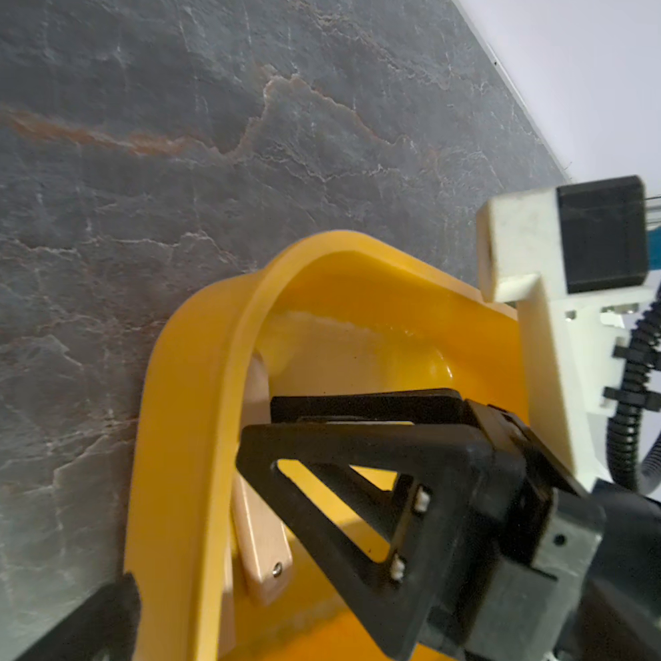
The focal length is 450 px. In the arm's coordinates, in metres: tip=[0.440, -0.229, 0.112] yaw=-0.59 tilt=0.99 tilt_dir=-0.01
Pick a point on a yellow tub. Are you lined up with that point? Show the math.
Yellow tub: pixel (353, 320)
Going straight down, the gripper lands at: (129, 516)
Error right in the image ≈ 0.106 m
Error up in the image ≈ 0.068 m
Image right, in the arm's axes = (cos(yaw), sin(yaw)) = (cos(-0.59), sin(-0.59)) = (0.831, -0.556)
Image up, in the arm's axes = (-sin(yaw), cos(yaw)) = (0.556, 0.831)
Move = error right × image right + error up × image up = 0.106 × (0.831, -0.556) + 0.068 × (0.556, 0.831) = (0.126, -0.002) m
Target = tip + move = (0.440, -0.229) + (0.126, -0.002) = (0.566, -0.231) m
Length of the move = √(0.126² + (-0.002)²) = 0.126 m
Lined up (within 0.02 m)? 0.126 ≥ 0.02, so no
